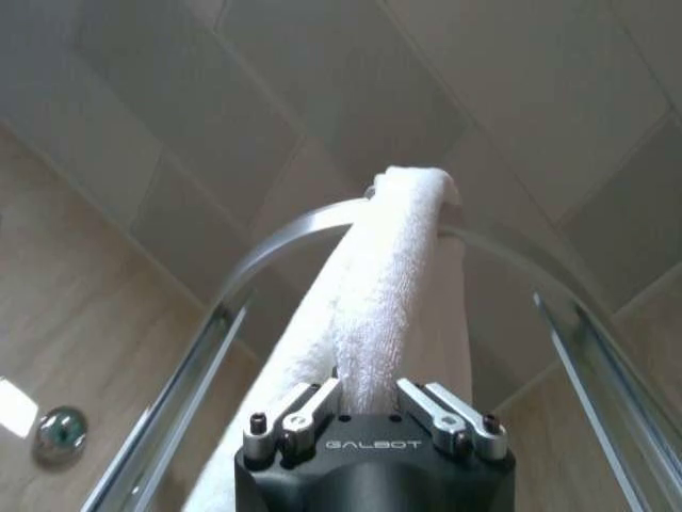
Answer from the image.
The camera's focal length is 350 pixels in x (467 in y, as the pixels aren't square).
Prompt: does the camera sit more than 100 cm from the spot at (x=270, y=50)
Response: no

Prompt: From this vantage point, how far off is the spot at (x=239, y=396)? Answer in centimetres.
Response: ~107.9 cm

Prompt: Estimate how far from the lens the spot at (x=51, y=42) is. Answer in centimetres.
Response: ~92.3 cm

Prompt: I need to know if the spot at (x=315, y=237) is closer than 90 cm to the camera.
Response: yes

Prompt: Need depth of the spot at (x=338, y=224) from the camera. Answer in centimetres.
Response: ~55.9 cm

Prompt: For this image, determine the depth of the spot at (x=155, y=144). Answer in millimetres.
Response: ~976 mm

